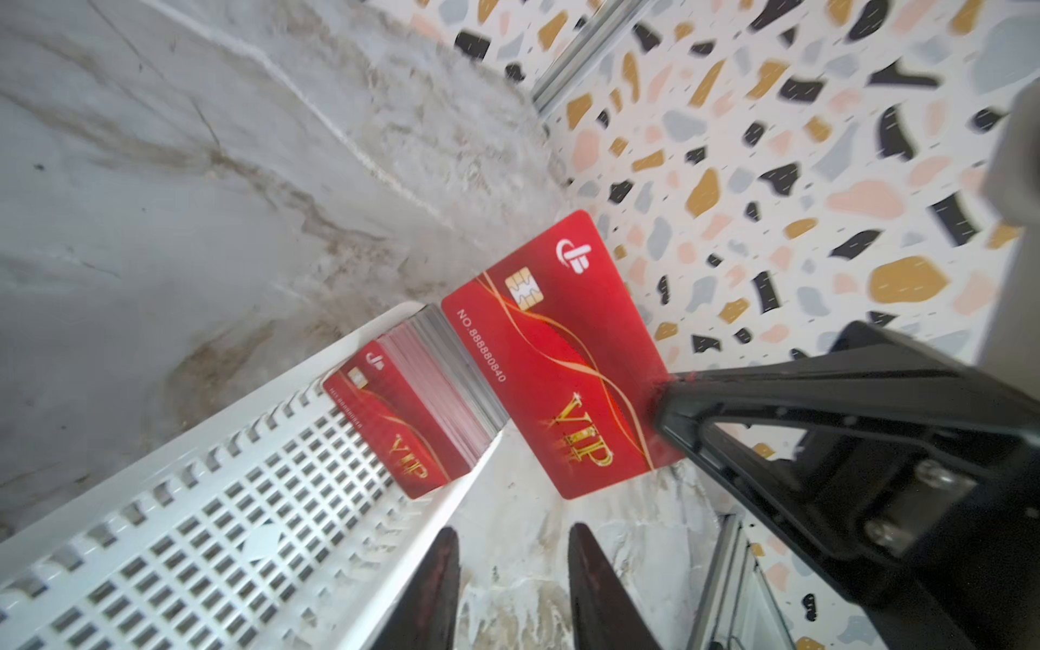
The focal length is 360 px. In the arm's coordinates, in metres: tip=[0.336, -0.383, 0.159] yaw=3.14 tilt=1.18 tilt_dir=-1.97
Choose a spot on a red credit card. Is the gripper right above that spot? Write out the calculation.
Red credit card: pixel (546, 321)
Going straight down, the gripper lands at: (321, 561)
Error right in the picture ≈ -0.001 m
Error up in the picture ≈ 0.056 m
Picture right, in the arm's axes = (cos(yaw), sin(yaw)) = (cos(3.14), sin(3.14)) = (-1.000, 0.002)
Picture up, in the arm's axes = (-sin(yaw), cos(yaw)) = (-0.002, -1.000)
Move = error right × picture right + error up × picture up = -0.001 × (-1.000, 0.002) + 0.056 × (-0.002, -1.000) = (0.001, -0.056) m
New position = tip + move = (0.336, -0.383) + (0.001, -0.056) = (0.337, -0.439) m
Distance to move = √(0.001² + (-0.056)²) = 0.056 m
Lined up (within 0.02 m)? 0.056 ≥ 0.02, so no
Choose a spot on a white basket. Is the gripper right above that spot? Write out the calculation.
White basket: pixel (265, 543)
Going straight down, the gripper lands at: (321, 561)
Error right in the picture ≈ -0.027 m
Error up in the picture ≈ 0.006 m
Picture right, in the arm's axes = (cos(yaw), sin(yaw)) = (cos(3.14), sin(3.14)) = (-1.000, 0.002)
Picture up, in the arm's axes = (-sin(yaw), cos(yaw)) = (-0.002, -1.000)
Move = error right × picture right + error up × picture up = -0.027 × (-1.000, 0.002) + 0.006 × (-0.002, -1.000) = (0.027, -0.006) m
New position = tip + move = (0.336, -0.383) + (0.027, -0.006) = (0.363, -0.389) m
Distance to move = √(0.027² + (-0.006)²) = 0.028 m
Lined up (within 0.02 m)? 0.028 ≥ 0.02, so no
